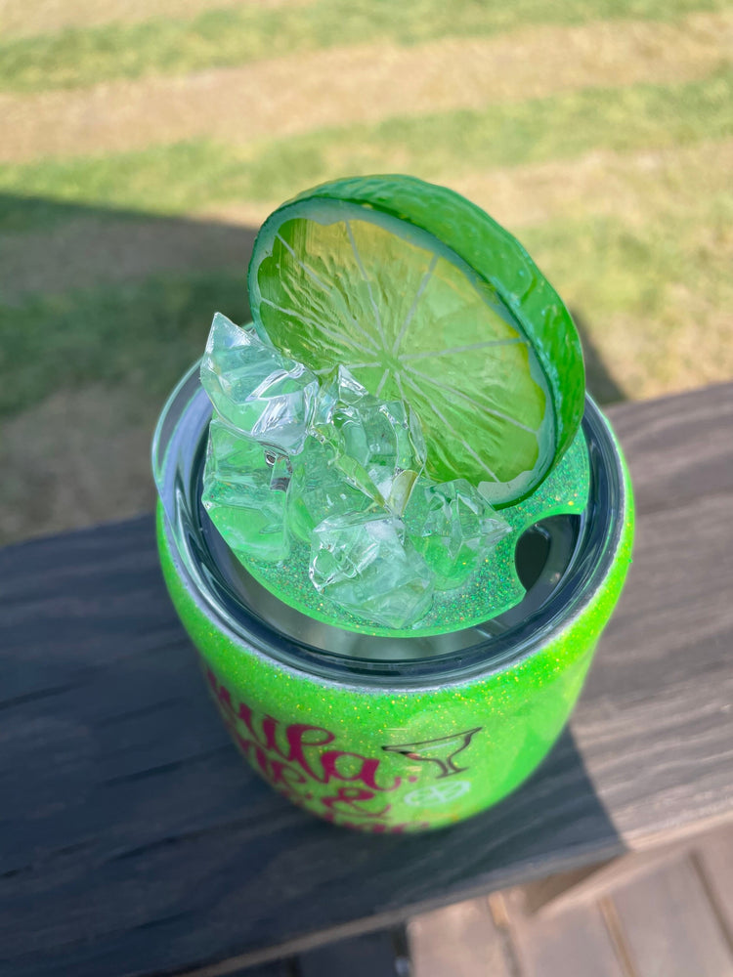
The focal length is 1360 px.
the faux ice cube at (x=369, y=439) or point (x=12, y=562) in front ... faux ice cube at (x=369, y=439)
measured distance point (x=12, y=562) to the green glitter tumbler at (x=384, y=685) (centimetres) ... 12.8
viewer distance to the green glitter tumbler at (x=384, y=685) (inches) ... 9.4
